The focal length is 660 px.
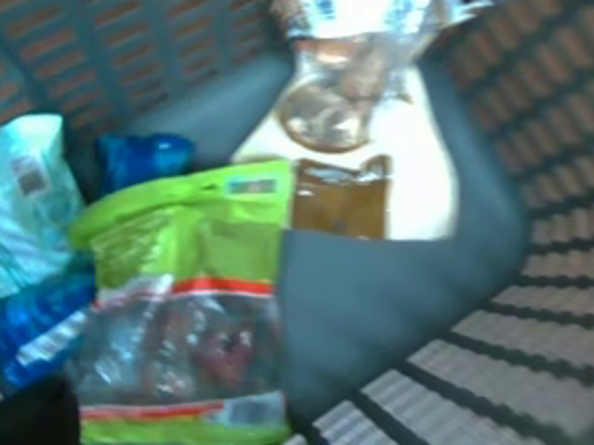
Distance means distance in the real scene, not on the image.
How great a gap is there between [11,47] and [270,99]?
19.9 centimetres

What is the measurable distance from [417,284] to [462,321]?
39mm

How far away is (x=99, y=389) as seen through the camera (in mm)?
430

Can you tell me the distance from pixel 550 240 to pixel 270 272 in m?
0.192

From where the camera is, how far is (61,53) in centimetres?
32.9

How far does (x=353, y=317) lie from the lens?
0.452 meters

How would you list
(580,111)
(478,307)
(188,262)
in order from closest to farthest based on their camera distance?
1. (580,111)
2. (188,262)
3. (478,307)

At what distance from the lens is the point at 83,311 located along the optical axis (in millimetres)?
438

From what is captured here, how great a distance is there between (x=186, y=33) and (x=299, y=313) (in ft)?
0.643

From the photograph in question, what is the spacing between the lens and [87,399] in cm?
42.8

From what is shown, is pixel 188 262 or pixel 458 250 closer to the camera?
pixel 188 262

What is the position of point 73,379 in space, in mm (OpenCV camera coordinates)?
(-139, 98, 430)

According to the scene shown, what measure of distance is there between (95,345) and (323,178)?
0.592 feet

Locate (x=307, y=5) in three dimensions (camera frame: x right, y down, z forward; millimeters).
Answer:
(6, -128, 378)

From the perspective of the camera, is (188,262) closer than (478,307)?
Yes

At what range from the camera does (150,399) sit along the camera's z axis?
1.418 feet

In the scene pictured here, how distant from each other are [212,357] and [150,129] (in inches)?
6.23

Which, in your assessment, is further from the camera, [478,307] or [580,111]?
[478,307]

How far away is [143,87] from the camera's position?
0.410m

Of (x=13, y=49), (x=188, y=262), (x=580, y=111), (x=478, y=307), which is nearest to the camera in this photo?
(x=13, y=49)

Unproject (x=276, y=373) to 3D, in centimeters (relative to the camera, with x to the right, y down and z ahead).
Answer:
(-1.2, 9.9, 44.3)

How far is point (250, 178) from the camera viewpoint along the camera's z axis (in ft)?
1.384

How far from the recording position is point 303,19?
38.5cm
